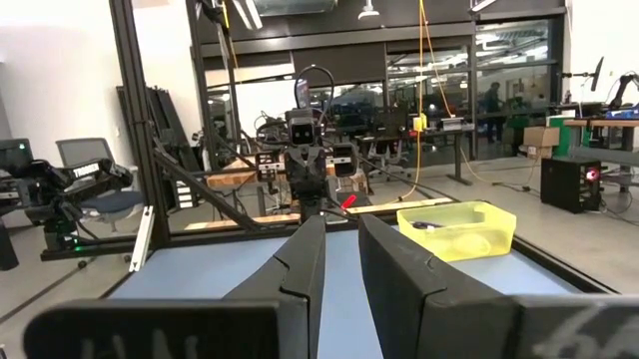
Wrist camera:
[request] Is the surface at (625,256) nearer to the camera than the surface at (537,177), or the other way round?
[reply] the surface at (625,256)
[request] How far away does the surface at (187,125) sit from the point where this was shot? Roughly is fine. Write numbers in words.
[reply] three hundred seventy centimetres
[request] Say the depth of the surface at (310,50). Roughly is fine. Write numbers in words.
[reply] four hundred fifteen centimetres
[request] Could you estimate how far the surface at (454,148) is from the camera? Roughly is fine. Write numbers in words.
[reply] four hundred twenty-one centimetres
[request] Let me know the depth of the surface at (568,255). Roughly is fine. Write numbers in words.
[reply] two hundred eleven centimetres
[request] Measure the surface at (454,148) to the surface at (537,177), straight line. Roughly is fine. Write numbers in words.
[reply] one hundred centimetres
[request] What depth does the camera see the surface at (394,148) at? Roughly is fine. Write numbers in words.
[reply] four hundred nine centimetres
